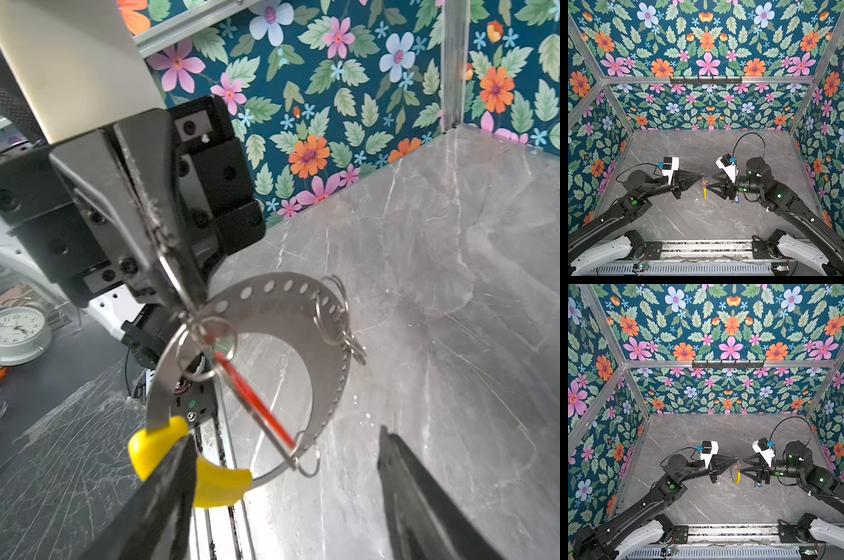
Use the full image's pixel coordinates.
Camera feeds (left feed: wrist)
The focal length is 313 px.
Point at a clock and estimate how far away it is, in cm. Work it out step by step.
Pixel: (15, 329)
Edges: (13, 307), (16, 365)
Size in pixels = sqrt((16 - 13)^2 + (365 - 307)^2) = 58 px
Physical size: about 12.0 cm
Distance from the camera = focal length * physical size / size in pixels = 313 * 12.0 / 58 = 64.8 cm
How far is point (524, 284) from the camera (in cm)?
44.3
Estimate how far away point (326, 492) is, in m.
0.36
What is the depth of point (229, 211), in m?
0.16
